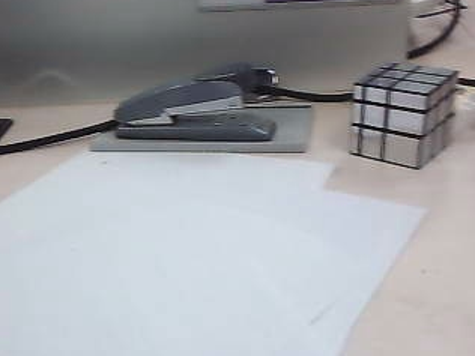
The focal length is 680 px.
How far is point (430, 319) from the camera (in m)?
0.353
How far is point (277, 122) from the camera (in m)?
0.584
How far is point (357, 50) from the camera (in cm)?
63.0
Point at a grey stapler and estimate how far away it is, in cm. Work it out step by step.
Pixel: (184, 110)
Endpoints: (118, 108), (245, 112)
Size in the image = sqrt((245 - 118)^2 + (112 - 108)^2) = 127 px
Real size: about 10.9 cm
Depth = focal length * real size / size in the image = 680 * 10.9 / 127 = 58.4 cm
